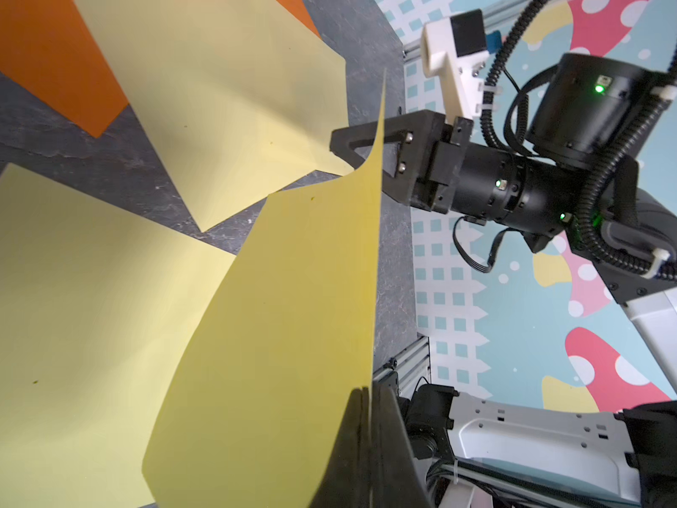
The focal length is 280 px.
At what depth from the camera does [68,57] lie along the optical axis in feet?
0.69

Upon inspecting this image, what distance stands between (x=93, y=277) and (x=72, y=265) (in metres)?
0.01

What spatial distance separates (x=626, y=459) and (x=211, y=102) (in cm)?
55.0

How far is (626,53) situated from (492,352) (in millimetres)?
645

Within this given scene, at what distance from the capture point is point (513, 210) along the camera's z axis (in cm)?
21.5

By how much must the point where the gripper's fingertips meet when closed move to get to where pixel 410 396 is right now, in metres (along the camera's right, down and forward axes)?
(0.154, 0.249, 0.532)

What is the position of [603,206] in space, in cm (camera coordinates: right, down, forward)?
(19.7, -3.3, 19.0)

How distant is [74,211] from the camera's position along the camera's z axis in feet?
0.69

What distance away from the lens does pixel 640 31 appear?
1.578ft

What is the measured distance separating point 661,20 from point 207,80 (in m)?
0.80

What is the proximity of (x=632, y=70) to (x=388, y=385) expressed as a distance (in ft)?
1.70

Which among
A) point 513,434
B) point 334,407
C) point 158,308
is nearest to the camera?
point 334,407

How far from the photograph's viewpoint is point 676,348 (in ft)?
0.64

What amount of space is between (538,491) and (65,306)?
79.8cm

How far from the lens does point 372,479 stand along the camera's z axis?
62 mm

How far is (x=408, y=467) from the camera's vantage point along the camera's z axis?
63mm

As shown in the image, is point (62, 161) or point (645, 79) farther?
point (62, 161)

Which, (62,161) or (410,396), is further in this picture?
(410,396)

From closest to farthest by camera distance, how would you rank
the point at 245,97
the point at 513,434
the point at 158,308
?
the point at 158,308, the point at 245,97, the point at 513,434

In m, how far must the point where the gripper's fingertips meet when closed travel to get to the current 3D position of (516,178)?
0.20

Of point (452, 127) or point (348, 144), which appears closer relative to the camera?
point (452, 127)

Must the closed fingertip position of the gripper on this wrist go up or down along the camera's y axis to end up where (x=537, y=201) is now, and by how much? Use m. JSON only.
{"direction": "up", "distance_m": 0.087}

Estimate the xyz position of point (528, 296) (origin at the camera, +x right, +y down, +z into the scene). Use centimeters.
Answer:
(42.9, 9.0, 59.8)

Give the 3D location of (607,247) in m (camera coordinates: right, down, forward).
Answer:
(0.193, -0.004, 0.183)

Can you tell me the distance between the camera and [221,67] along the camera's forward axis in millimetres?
299

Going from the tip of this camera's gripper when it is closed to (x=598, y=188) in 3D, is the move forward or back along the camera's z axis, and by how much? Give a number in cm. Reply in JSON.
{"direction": "forward", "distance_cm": 8.3}

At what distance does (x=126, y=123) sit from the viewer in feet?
0.77
